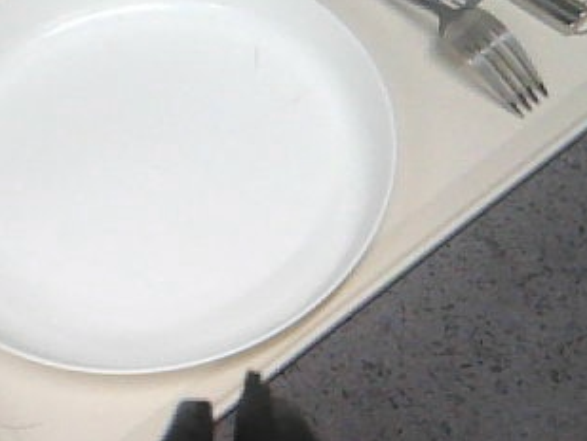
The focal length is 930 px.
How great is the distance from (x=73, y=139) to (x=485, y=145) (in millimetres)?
158

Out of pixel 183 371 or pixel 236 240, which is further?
pixel 236 240

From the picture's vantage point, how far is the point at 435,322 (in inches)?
12.74

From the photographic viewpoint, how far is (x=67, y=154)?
1.163ft

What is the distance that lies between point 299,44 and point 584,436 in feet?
0.59

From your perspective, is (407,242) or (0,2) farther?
(0,2)

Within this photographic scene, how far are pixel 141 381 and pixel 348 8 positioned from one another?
0.18 meters

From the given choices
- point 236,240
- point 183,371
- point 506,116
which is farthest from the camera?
point 506,116

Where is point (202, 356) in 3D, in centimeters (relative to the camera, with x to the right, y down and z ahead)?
(-3.0, 4.5, 30.4)

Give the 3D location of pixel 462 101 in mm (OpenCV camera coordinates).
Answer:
(66, -46, 372)

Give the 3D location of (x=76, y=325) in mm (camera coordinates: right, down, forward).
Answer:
(-75, 36, 316)

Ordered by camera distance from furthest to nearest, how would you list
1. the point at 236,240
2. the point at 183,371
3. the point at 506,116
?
the point at 506,116
the point at 236,240
the point at 183,371

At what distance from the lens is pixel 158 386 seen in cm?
30.7

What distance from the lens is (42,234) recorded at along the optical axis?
13.22 inches

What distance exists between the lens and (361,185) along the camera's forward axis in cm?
34.0

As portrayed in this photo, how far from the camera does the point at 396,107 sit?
1.218ft

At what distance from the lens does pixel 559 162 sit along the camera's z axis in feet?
1.18

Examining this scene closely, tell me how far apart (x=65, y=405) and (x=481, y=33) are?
211 millimetres

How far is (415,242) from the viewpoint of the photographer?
1.106 ft

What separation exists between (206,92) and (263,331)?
110mm

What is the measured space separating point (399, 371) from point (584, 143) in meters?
0.12

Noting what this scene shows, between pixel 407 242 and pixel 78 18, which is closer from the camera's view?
pixel 407 242

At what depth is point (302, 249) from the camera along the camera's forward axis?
33.2 cm
